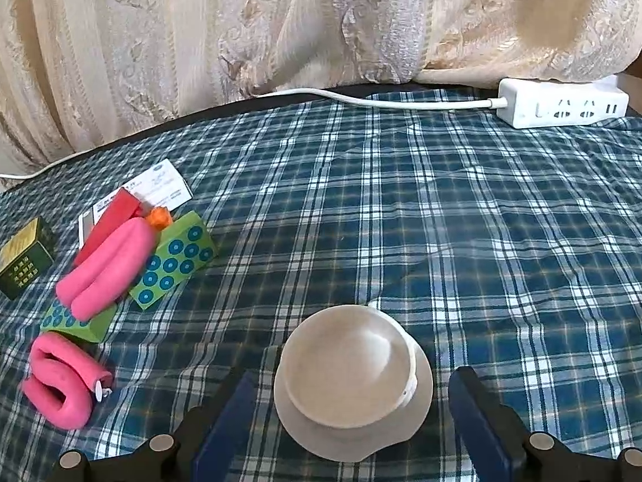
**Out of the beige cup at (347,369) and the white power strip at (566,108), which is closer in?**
The beige cup.

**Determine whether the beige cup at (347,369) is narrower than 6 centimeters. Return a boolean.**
True

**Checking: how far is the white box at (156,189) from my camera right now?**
9.4 inches.

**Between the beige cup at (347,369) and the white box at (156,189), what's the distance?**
8.9 inches.

